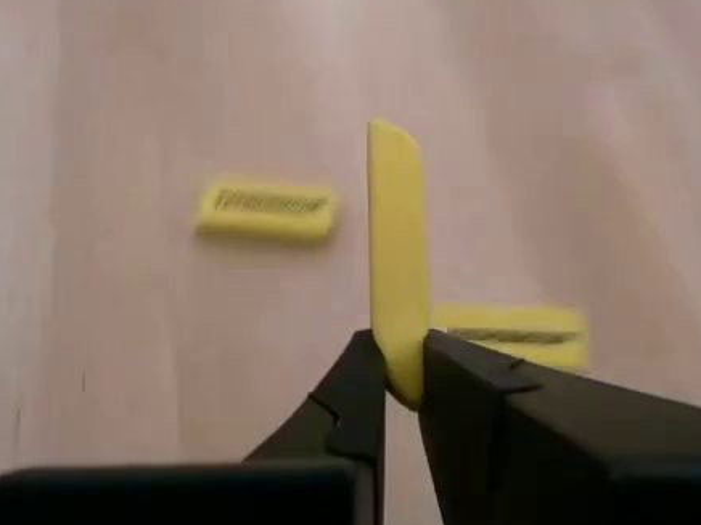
1. So which is further, the yellow stick seen at 396,256 or the point at 288,214?
the point at 288,214
2. Can you tell me whether the point at 639,333 or the point at 409,85 is closer to the camera?
the point at 639,333
3. Find the depth of the point at 552,143. [mm]
approx. 215 mm
4. How far away does the point at 317,39 sit from the point where this was shot? [mm]
approx. 248 mm
5. Depth comparison between the point at 528,403 and the point at 444,5: which is farther?
the point at 444,5
6. how far is it the yellow stick seen at 396,256 to the point at 409,85
[mm]
approx. 149 mm
7. What is the direct line distance between the point at 317,39 and the point at 444,5? [mm]
approx. 63 mm
